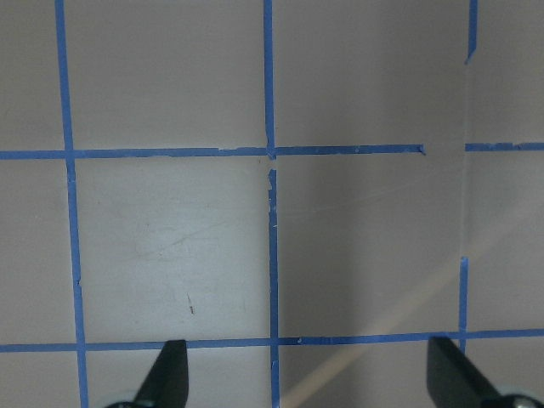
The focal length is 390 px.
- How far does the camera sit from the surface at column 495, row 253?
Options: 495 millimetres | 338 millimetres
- 495 millimetres
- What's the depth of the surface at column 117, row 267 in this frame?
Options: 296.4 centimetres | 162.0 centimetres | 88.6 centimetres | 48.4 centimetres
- 48.4 centimetres
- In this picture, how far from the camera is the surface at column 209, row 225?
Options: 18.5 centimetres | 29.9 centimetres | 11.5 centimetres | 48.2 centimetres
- 48.2 centimetres
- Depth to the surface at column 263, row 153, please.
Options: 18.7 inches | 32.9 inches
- 18.7 inches
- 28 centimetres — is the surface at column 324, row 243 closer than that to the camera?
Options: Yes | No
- No
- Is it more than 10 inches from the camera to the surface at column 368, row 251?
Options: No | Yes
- Yes
